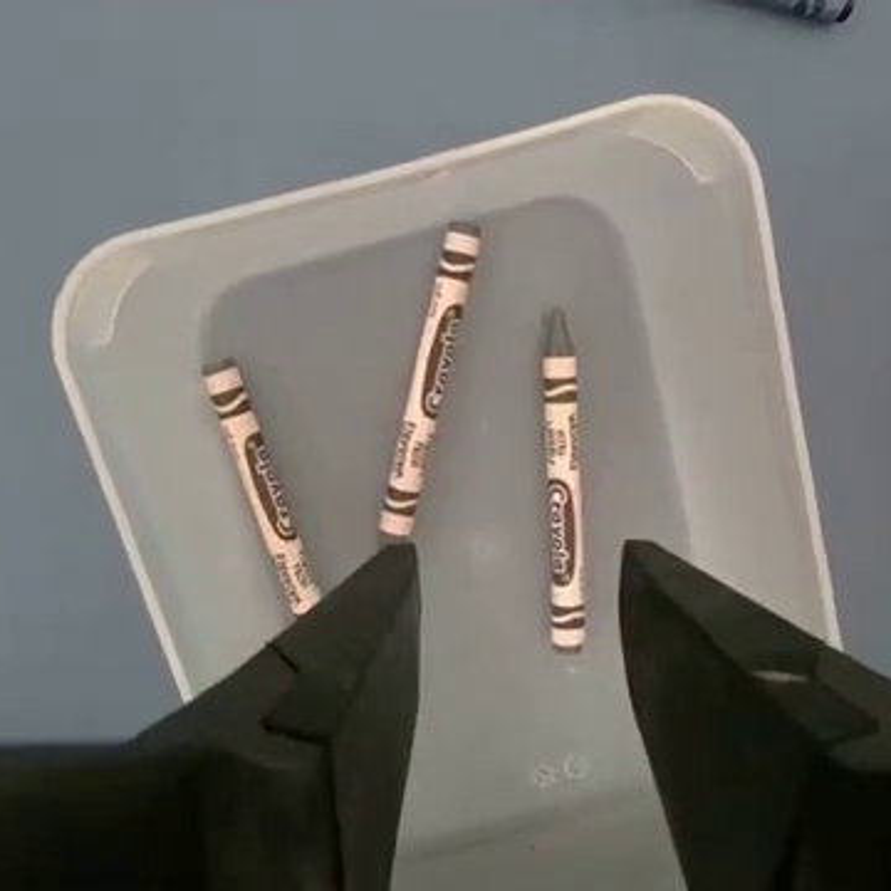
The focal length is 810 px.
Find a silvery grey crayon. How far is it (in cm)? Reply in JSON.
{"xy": [563, 436], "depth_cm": 20.4}
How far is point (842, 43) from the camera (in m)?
0.199
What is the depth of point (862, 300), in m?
0.212
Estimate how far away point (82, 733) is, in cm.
22.5
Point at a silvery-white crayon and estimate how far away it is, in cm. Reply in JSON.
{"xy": [221, 374], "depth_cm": 19.8}
